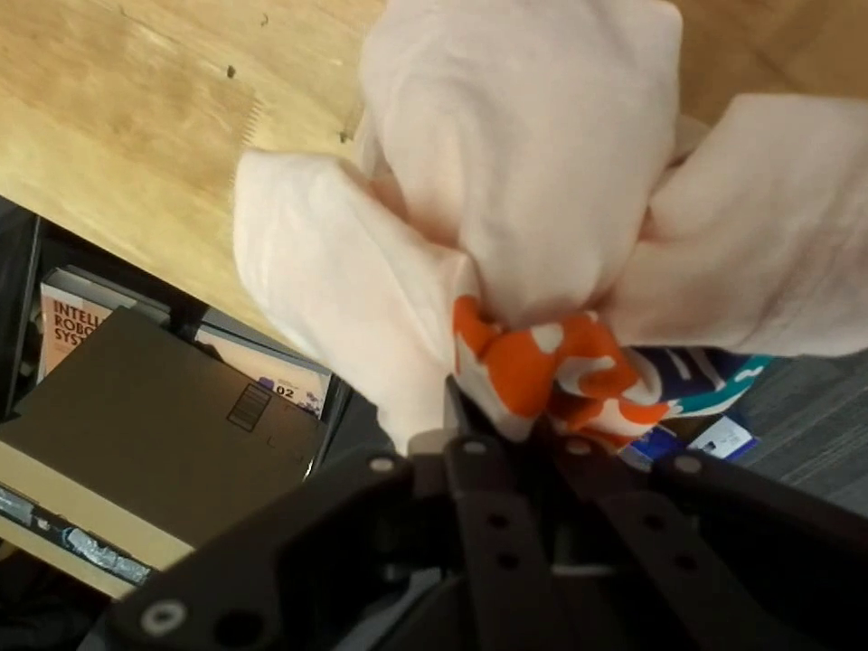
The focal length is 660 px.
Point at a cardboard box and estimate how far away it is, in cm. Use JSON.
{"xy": [150, 448], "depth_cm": 79.7}
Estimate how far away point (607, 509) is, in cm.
10.1
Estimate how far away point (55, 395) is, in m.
0.788
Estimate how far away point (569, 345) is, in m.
0.135
